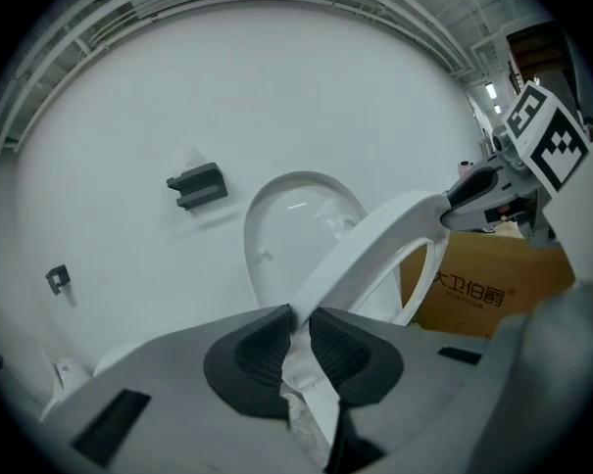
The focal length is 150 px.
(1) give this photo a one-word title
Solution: toilet
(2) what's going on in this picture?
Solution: a gripper with dark fingers is holding a raised white toilet seat, with a second gripper arm at the right also on it, in front of a plain white wall and a brown cardboard box.
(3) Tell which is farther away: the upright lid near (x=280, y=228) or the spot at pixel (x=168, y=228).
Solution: In terms of distance to the camera, between the upright lid near (x=280, y=228) and the spot at pixel (x=168, y=228) the larger belongs to the spot at pixel (x=168, y=228).
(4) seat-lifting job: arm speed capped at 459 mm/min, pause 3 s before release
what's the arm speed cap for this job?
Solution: 459 mm/min
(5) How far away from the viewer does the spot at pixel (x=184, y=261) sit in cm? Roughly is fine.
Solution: Relative to the camera, the spot at pixel (x=184, y=261) sits at a depth of 48 centimeters.
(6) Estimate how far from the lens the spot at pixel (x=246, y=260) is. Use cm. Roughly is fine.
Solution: In this image, the depth of the spot at pixel (x=246, y=260) is roughly 30 centimeters.
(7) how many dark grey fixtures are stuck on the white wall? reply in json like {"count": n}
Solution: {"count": 2}
